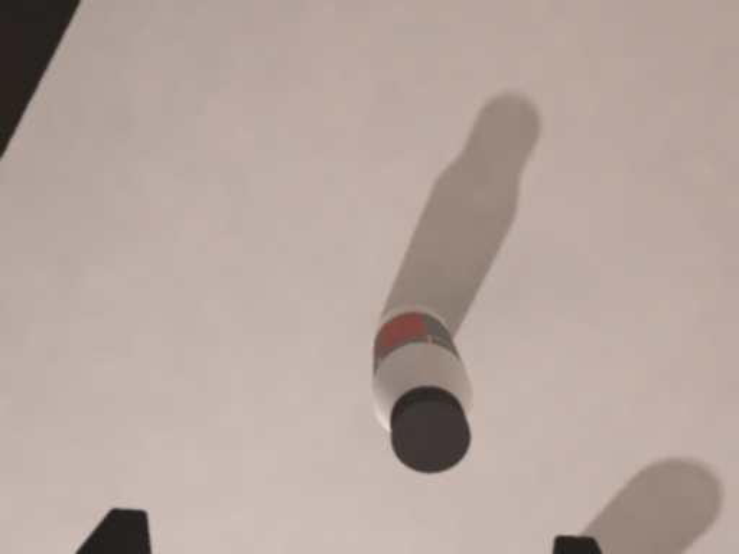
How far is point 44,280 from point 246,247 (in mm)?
118

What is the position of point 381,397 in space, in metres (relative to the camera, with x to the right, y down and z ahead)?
(0.005, 0.051, 0.206)

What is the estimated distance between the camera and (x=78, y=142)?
0.263m

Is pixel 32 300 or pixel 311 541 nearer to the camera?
pixel 32 300

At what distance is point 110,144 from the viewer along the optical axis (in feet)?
0.862

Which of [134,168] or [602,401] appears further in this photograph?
[602,401]

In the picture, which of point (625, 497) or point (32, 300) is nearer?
point (32, 300)

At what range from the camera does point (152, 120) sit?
0.852 feet

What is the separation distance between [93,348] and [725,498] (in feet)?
1.295

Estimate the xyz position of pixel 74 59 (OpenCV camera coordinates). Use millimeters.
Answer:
(-152, -112, 253)

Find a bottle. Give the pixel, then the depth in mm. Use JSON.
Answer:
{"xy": [420, 390], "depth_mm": 190}

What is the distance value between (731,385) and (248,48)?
1.082 ft

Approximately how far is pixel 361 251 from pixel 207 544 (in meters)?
0.217

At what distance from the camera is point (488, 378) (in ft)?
0.950

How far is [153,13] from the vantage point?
248 mm

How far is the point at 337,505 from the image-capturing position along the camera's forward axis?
0.310 m

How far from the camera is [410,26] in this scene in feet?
0.813

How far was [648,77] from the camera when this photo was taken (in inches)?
9.90
